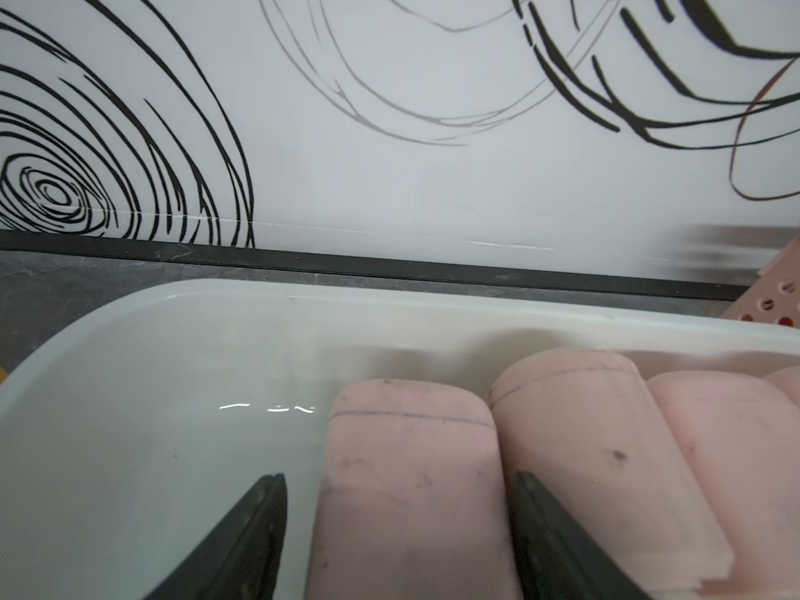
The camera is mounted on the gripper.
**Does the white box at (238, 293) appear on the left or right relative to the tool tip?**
left

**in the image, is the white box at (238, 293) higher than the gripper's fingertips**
yes

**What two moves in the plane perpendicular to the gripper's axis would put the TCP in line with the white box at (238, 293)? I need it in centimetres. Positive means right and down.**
[-6.6, -2.8]

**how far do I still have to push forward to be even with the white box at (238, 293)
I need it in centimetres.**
6.1

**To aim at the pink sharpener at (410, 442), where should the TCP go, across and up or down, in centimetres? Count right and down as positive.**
[0.3, -1.0]

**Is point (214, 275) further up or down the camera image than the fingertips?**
up

